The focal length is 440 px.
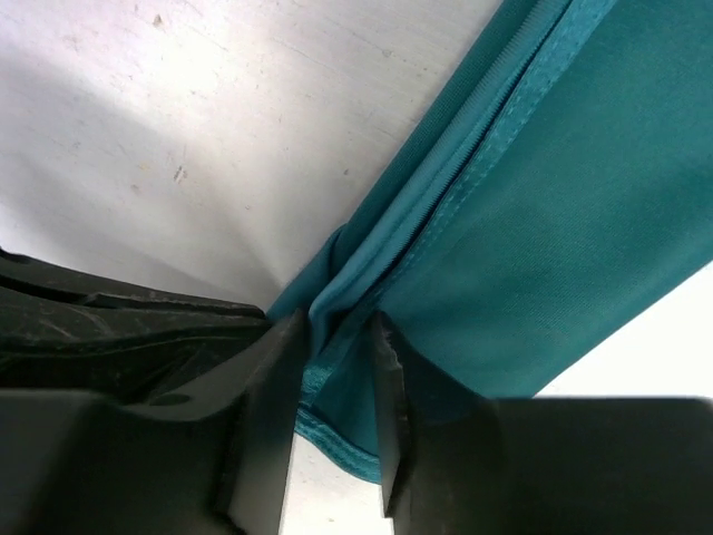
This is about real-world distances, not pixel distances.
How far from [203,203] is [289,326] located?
55 millimetres

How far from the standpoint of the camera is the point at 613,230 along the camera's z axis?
0.116 meters

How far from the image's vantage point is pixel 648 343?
0.441 ft

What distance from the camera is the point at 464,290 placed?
0.131 meters

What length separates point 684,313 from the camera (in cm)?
12.8

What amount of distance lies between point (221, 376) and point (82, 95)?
11.2 centimetres

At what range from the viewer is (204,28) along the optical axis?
0.400 feet

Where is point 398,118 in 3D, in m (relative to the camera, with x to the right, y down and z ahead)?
(0.012, -0.043, 0.121)

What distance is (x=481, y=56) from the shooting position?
10.5 centimetres

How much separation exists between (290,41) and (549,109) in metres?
0.071

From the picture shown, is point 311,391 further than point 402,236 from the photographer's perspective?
Yes

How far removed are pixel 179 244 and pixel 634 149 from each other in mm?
144

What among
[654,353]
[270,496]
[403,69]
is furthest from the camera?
[654,353]

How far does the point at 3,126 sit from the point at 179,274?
3.09 inches

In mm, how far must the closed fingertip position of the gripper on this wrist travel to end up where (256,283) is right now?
34

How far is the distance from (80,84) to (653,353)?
0.659ft

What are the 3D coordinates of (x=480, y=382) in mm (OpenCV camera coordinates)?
(41, 36, 144)

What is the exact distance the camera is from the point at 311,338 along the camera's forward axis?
0.138 m

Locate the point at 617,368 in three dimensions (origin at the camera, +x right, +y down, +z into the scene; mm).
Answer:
(85, 31, 141)

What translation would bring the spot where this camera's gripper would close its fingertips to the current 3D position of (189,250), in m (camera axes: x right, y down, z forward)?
(-0.054, -0.025, 0.009)

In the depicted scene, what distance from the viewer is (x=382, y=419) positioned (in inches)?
4.25

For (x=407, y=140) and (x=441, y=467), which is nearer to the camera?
(x=441, y=467)

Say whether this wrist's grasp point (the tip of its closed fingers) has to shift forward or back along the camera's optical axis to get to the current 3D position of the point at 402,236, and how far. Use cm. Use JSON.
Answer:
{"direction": "back", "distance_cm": 3.2}

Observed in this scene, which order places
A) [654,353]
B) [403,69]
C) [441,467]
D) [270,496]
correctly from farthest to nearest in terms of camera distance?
[654,353] > [403,69] > [270,496] > [441,467]

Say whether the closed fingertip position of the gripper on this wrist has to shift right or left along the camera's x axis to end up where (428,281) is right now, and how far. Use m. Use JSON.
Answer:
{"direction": "right", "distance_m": 0.028}

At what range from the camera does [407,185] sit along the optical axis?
116 mm

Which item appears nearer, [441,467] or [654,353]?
[441,467]
